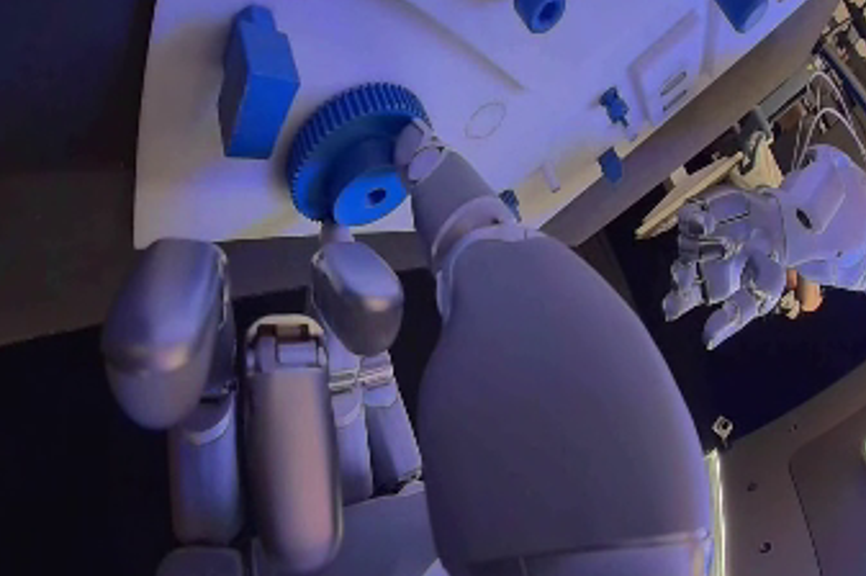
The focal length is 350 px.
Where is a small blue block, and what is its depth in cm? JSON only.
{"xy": [258, 91], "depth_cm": 6.1}
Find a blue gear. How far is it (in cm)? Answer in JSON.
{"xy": [340, 163], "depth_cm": 12.2}
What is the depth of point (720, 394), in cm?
188.7
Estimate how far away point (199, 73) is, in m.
0.074
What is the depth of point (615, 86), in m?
0.185
